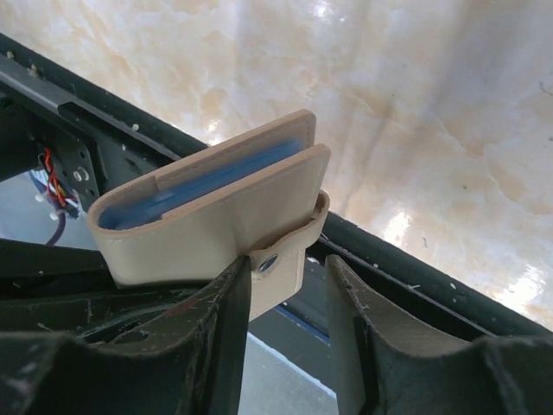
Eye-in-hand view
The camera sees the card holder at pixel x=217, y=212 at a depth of 112 mm.
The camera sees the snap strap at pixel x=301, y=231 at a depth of 142 mm.
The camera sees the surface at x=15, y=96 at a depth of 342 mm.
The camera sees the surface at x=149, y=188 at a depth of 106 mm.
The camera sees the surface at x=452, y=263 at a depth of 171 mm.
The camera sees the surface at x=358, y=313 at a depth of 86 mm.
